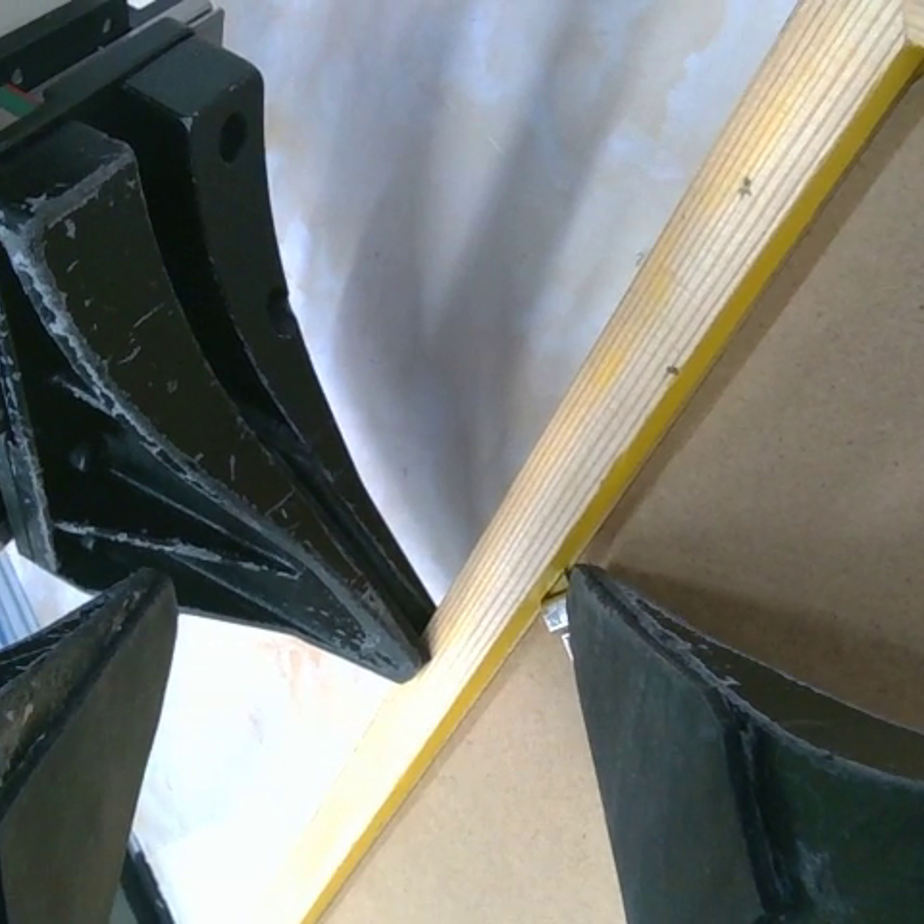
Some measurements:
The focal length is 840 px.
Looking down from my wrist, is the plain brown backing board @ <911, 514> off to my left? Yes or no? no
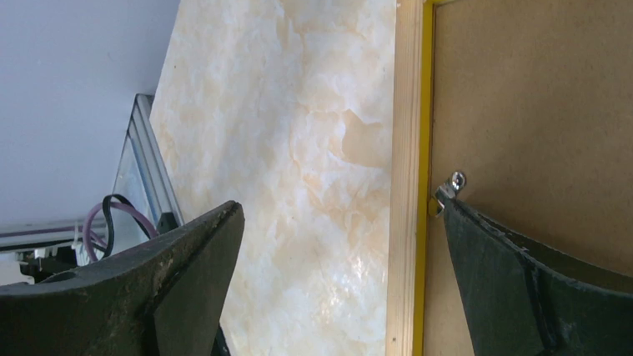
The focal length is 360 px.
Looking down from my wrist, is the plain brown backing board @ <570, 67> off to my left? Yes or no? no
